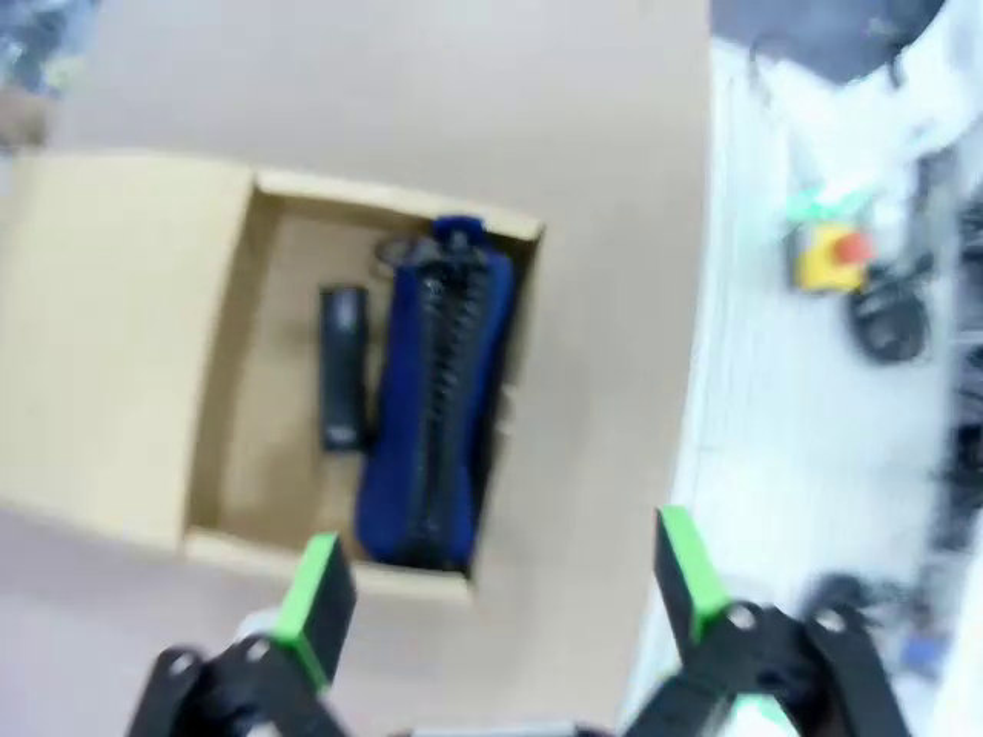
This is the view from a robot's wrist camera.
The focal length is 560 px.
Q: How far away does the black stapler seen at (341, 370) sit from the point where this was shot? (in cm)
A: 34.6 centimetres
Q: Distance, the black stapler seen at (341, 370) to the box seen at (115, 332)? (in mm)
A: 147 millimetres
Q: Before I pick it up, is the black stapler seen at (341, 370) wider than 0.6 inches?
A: yes
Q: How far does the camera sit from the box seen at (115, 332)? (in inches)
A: 11.0 inches
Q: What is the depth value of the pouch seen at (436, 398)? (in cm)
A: 29.6 centimetres
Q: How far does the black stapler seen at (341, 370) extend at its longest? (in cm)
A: 10.8 centimetres
